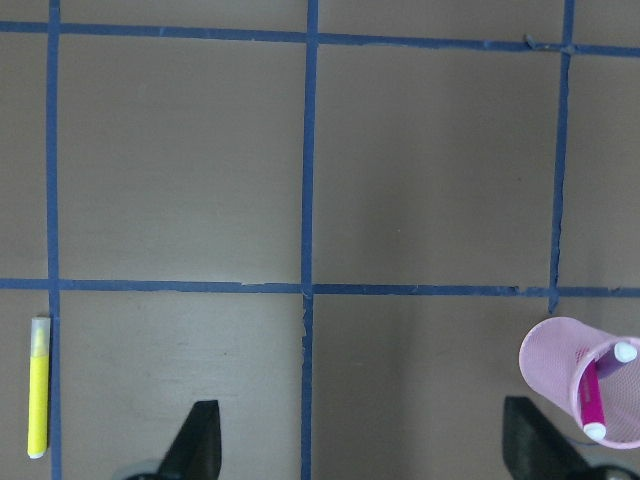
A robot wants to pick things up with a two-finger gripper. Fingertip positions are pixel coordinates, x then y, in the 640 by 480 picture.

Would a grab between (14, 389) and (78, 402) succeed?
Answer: Yes

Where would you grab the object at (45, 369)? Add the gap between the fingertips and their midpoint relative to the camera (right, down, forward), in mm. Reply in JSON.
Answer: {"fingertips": [[25, 392], [65, 395]], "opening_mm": 41, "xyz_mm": [-290, 159, 477]}

